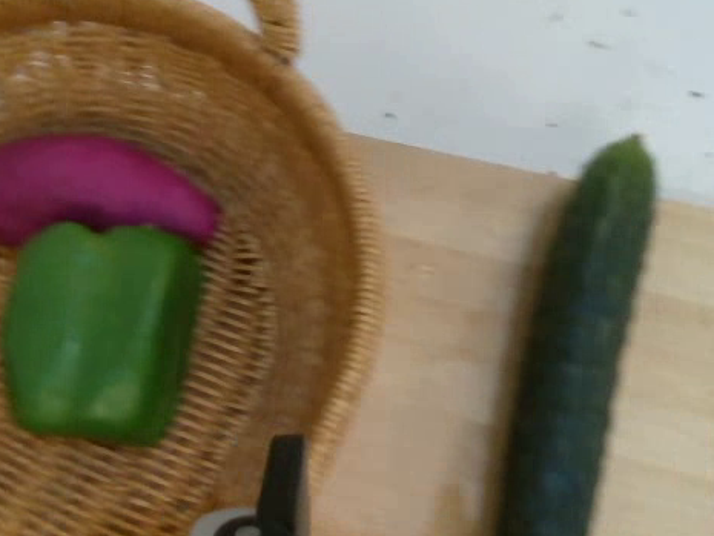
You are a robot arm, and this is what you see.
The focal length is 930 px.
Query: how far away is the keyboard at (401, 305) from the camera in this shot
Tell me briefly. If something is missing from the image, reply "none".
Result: none
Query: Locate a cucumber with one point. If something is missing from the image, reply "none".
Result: (581, 363)
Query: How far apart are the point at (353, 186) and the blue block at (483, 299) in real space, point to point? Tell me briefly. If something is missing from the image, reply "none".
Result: none
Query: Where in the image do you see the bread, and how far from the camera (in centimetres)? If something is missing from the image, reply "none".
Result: none
